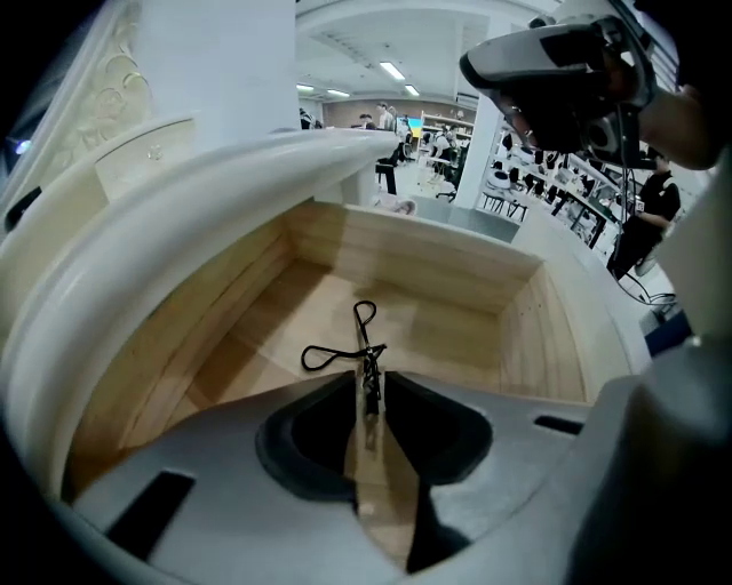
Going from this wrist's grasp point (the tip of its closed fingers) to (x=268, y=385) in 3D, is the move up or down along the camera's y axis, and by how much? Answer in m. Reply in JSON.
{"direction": "down", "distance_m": 0.022}

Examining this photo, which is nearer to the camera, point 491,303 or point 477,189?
point 491,303

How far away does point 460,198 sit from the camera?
2.071 meters

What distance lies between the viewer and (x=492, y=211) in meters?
2.300

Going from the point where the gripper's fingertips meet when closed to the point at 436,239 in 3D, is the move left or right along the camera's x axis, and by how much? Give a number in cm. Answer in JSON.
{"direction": "right", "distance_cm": 5.1}

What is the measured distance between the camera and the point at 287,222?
0.577 ft

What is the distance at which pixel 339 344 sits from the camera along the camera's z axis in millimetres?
140

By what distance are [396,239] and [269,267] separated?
0.136m

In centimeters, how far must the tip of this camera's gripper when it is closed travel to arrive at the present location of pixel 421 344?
5.1

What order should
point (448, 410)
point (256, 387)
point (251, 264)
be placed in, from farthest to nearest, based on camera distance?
1. point (251, 264)
2. point (256, 387)
3. point (448, 410)

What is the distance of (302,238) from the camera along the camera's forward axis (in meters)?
0.183

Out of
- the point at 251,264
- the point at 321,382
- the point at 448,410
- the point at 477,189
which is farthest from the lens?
the point at 477,189

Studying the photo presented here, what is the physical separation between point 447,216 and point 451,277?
91.53 inches

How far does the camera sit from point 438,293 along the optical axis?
0.169 meters

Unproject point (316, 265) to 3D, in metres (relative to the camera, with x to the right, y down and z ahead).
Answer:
(-0.060, -0.028, 0.196)

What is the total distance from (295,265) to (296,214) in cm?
6.0

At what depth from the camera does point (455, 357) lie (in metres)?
0.135

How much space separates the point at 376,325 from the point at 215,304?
0.471 feet

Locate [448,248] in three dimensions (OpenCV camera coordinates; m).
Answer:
(0.071, -0.036, 0.140)

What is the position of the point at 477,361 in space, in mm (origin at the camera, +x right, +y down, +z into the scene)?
(97, 64, 131)

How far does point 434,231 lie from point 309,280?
13.4cm

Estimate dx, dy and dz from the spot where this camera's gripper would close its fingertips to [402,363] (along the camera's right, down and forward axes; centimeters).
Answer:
(2.0, 0.7, 2.2)

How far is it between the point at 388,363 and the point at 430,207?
8.433 feet

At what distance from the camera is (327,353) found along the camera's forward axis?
13.4 cm

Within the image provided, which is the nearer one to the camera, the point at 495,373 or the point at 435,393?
the point at 435,393

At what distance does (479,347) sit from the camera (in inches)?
5.47

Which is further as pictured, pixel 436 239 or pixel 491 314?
pixel 491 314
